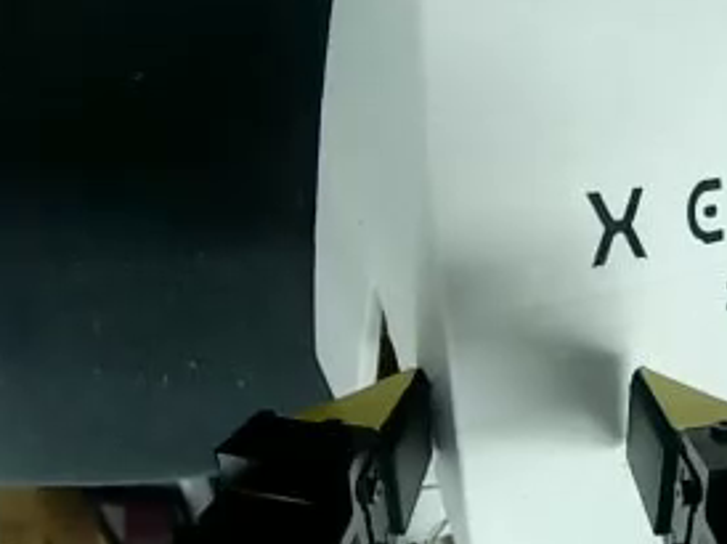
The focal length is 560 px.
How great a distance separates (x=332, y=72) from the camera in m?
0.139

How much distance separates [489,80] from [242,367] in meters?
0.138

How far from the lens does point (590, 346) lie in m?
0.118

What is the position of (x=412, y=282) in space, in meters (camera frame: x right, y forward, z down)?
(0.010, 0.116, 0.002)

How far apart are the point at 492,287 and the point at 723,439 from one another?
0.053 meters

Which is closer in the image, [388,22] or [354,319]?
[388,22]

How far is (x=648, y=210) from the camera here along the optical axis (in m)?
0.117

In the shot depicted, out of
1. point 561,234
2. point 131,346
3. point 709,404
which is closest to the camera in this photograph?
point 709,404

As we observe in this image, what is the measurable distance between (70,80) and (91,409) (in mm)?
121

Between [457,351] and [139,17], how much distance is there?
0.110 m

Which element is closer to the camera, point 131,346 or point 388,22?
point 388,22

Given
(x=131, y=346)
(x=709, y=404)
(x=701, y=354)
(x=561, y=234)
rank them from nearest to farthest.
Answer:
(x=709, y=404) < (x=561, y=234) < (x=701, y=354) < (x=131, y=346)

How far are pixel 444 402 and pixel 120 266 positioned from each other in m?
0.107

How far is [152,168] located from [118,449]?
12.4cm

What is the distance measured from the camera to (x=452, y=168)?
0.102 meters

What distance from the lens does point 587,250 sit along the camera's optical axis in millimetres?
114

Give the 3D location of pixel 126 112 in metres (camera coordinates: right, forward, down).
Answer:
(-0.066, 0.137, -0.038)

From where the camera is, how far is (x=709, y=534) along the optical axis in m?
0.060

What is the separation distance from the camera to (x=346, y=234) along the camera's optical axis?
148 mm

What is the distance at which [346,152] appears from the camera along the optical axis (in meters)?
0.137

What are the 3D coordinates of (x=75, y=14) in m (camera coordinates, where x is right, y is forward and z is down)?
(-0.079, 0.119, -0.059)

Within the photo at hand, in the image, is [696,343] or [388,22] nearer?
[388,22]

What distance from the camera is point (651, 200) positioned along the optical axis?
11.7cm
